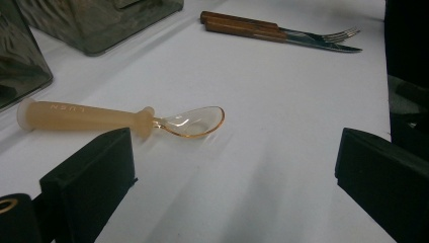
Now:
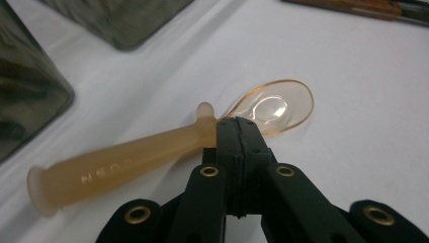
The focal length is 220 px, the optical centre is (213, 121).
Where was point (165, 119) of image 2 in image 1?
[113, 92]
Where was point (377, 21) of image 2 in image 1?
[273, 43]
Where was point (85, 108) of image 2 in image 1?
[59, 86]
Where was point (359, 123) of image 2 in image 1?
[248, 95]
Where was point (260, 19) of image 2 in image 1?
[190, 40]
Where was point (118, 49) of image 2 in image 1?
[87, 55]
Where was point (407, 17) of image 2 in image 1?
[291, 40]
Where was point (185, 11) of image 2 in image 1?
[138, 35]
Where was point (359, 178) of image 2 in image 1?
[241, 124]
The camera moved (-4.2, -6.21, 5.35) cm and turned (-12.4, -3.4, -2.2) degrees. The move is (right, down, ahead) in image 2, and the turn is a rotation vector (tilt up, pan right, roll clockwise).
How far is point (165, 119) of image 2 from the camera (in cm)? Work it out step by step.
Same point in image 1: (113, 92)
Lens distortion: small
With the camera's turn undone = (113, 92) rotated by (12.4, 3.4, 2.2) degrees = (126, 39)
Shift in y = 39 - 119 = -80 px
Pixels from centre = 39 - 121 = -82 px
Depth = (focal length · move down - pixels from centre · move ahead) / shift = (220 · (-6.21) - (-82) · 5.35) / (-80) = (-1366.2 - (-438.7)) / (-80) = -927.5 / (-80) = 11.6 cm
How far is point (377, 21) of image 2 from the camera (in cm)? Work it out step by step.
Same point in image 1: (273, 43)
Lens distortion: small
With the camera's turn undone = (273, 43) rotated by (12.4, 3.4, 2.2) degrees = (299, -15)
Shift in x = 299 - 377 = -78 px
Pixels from centre = 299 - 213 = 86 px
Depth = (focal length · move right - pixels from centre · move ahead) / shift = (220 · (-4.2) - 86 · 5.35) / (-78) = (-924 - 460.1) / (-78) = -1384.1 / (-78) = 17.7 cm
